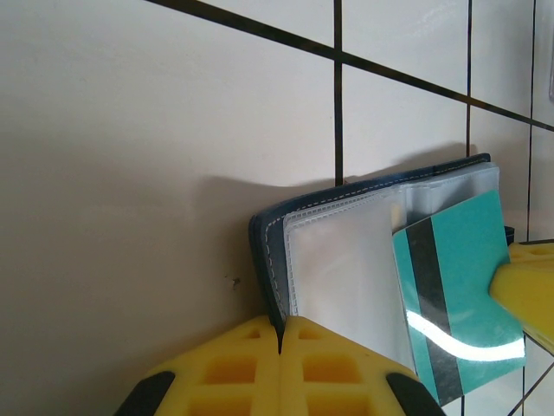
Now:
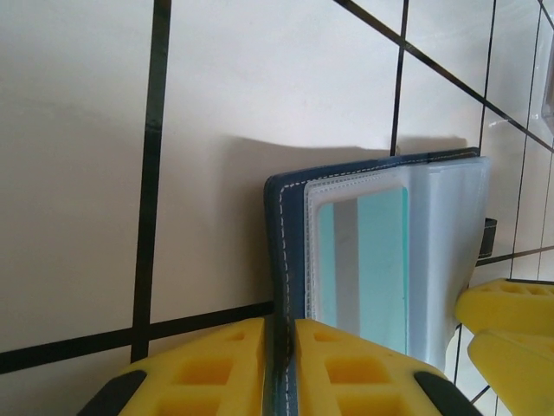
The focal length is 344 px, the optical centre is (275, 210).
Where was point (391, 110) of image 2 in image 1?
[331, 138]
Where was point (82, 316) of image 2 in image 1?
out of view
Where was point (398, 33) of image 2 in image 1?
[330, 45]
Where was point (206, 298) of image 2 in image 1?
out of view
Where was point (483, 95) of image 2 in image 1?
[466, 93]
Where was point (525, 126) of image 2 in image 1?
[529, 114]
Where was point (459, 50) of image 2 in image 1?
[424, 48]
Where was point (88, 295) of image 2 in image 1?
out of view
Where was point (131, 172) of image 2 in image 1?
out of view
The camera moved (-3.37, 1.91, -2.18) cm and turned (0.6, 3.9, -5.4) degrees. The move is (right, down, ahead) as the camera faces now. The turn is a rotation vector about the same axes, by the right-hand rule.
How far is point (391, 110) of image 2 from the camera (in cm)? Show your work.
Same point in image 1: (331, 138)
Lens distortion: small
Corrected for the turn = (331, 138) rotated by (-0.6, -3.9, 5.4) degrees = (313, 147)
Parallax in x = 313 − 391 = -78 px
Pixels from centre = 313 − 275 = 38 px
Depth = (focal length × move right − pixels from centre × move ahead) / parallax = (344 × (-3.37) − 38 × (-2.18)) / (-78) = (-1159.28 − (-82.84)) / (-78) = -1076.44 / (-78) = 13.8 cm
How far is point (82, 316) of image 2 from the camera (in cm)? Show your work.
Same point in image 1: out of view, so can't triangulate
Depth by eye ≈ 6.9 cm
